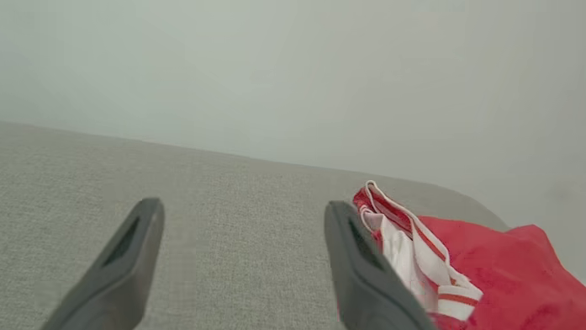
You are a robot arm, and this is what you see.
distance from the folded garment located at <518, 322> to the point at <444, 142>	0.461 m.
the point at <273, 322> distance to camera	0.253 m.
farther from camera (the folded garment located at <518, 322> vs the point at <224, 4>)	The point at <224, 4>.
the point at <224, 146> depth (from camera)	0.676 m.
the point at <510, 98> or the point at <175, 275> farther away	The point at <510, 98>.
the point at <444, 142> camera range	0.695 m.
